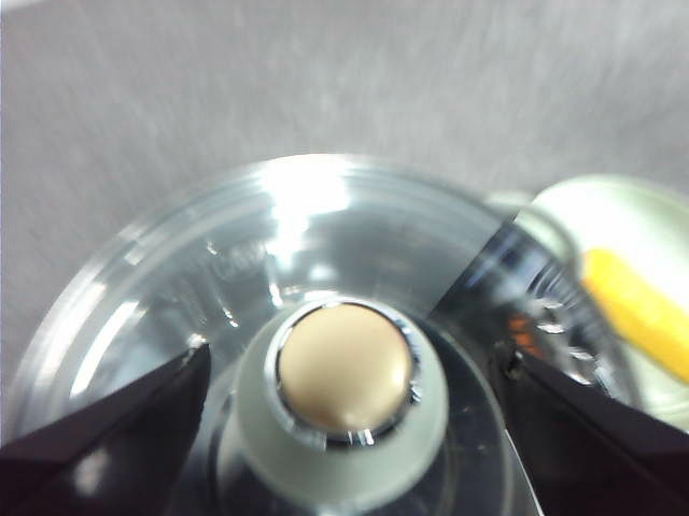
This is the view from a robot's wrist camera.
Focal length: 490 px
what's the in-plane offset to the knob @ x=345, y=371 from the tool tip's line
Answer: 2 millimetres to the left, 8 millimetres down
